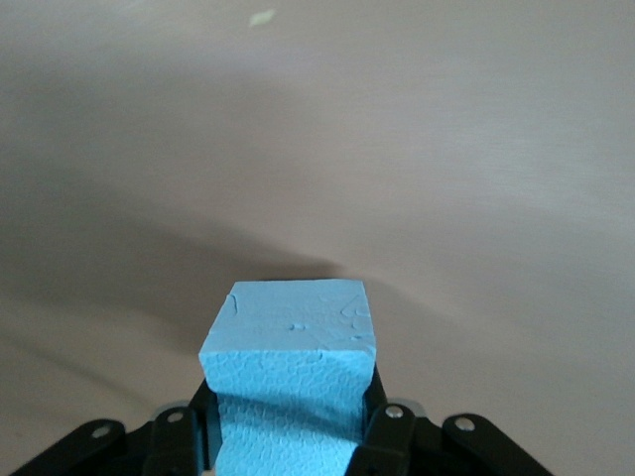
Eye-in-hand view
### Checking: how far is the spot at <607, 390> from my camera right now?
23.3 cm.

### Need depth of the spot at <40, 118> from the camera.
18.1 cm.

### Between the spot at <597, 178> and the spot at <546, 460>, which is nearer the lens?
The spot at <597, 178>.

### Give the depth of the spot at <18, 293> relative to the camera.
20.9 cm.

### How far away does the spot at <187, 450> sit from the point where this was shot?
9.1 cm.

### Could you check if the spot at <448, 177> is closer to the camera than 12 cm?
No.

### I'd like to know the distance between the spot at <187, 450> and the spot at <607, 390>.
25.5 cm.

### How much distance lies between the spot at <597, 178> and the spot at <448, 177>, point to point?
7.7 cm.

